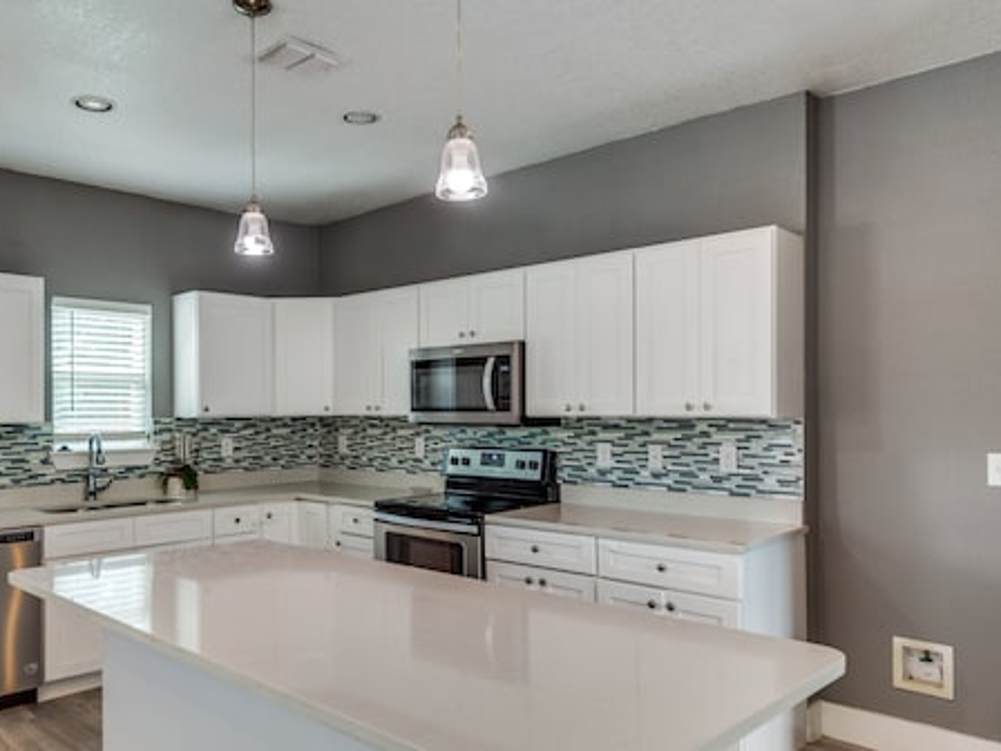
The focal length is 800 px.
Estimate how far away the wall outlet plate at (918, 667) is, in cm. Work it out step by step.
Endpoints: (891, 638), (953, 698)
Actual size ≈ 33.8 cm
Size in the image = √((953 - 891)² + (698 - 638)²) = 86 px
Depth = focal length × actual size / size in the image = 800 × 33.8 / 86 = 314.4 cm
